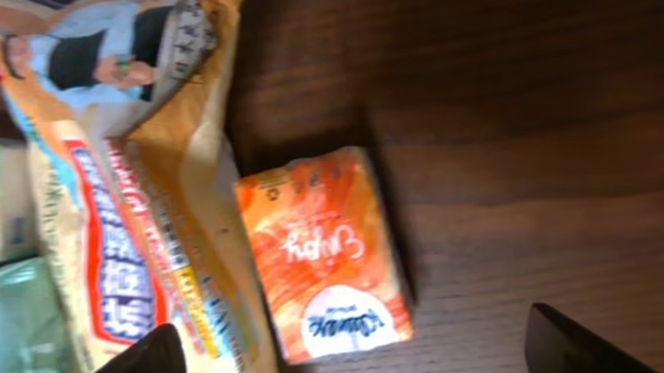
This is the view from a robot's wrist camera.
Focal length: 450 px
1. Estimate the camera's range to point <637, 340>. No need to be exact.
17 cm
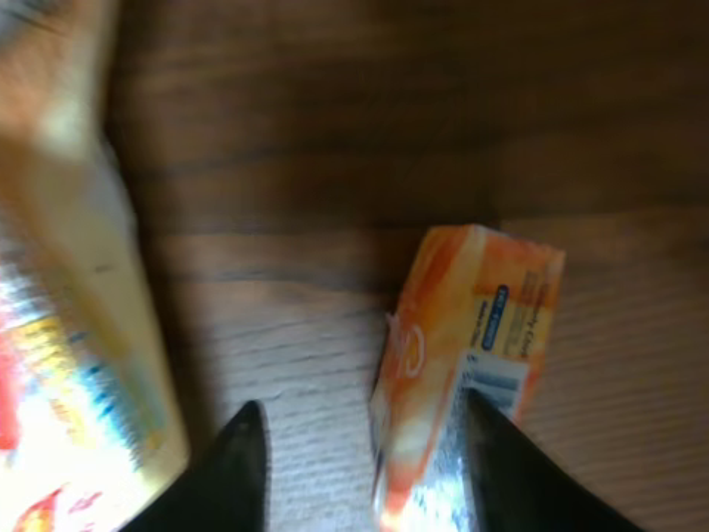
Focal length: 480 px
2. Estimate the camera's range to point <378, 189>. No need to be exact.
16 cm
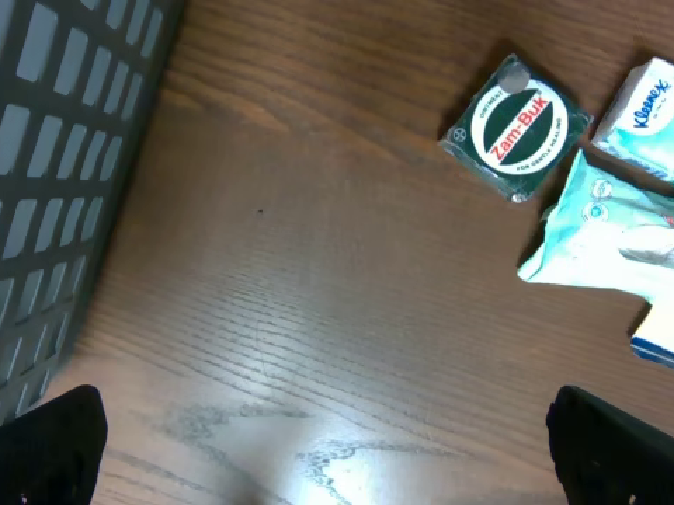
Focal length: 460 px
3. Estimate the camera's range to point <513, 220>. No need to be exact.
30 cm
